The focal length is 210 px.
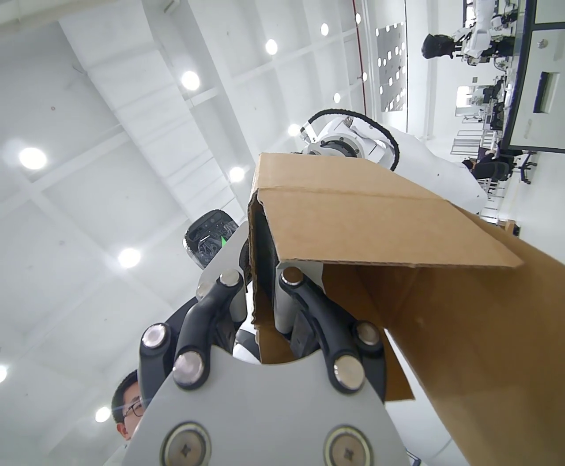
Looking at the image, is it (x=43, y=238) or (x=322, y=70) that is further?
(x=322, y=70)

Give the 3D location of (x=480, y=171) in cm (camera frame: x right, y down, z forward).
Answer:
(412.6, -111.6, 388.0)

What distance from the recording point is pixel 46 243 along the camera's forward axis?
244.2cm

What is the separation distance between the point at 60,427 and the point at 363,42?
1026.8 cm

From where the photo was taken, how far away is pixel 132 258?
121.96 inches

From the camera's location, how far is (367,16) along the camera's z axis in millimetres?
4818

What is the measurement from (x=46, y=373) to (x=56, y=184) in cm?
271.6

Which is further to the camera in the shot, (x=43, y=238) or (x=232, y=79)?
(x=232, y=79)

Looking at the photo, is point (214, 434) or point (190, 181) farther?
point (190, 181)

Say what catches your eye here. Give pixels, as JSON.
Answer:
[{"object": "carton", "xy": [375, 221]}]

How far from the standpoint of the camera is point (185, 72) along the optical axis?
3.13 meters

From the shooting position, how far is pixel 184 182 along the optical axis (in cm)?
309.0

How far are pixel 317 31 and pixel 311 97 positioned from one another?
141.6cm

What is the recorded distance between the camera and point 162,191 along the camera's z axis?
10.309 ft

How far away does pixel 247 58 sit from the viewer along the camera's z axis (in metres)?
3.70

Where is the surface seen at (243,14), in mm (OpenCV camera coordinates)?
(-487, -3723, 3466)

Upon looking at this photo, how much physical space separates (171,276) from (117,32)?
3280 mm

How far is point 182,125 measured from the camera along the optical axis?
287.3 cm
